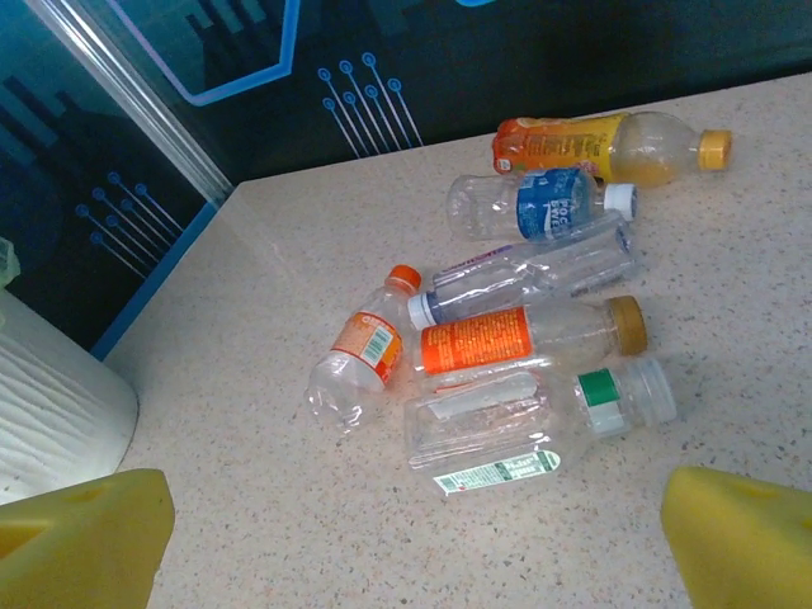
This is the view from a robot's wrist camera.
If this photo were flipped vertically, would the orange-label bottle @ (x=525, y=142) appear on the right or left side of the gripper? Right
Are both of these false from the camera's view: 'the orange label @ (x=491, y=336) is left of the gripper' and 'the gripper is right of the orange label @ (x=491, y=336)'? Yes
